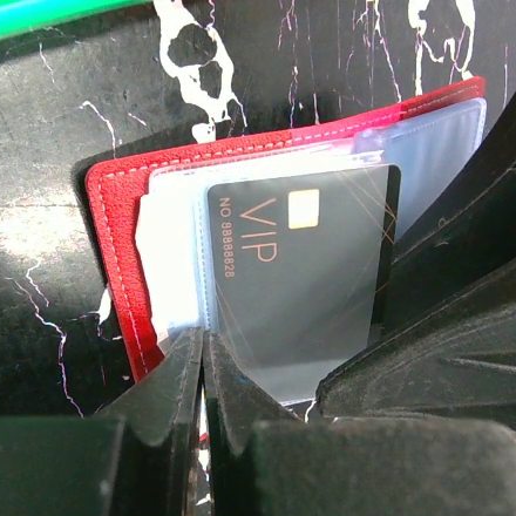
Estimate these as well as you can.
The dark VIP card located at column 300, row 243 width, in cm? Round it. 6 cm.
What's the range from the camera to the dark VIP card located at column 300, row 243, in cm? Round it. 14 cm.
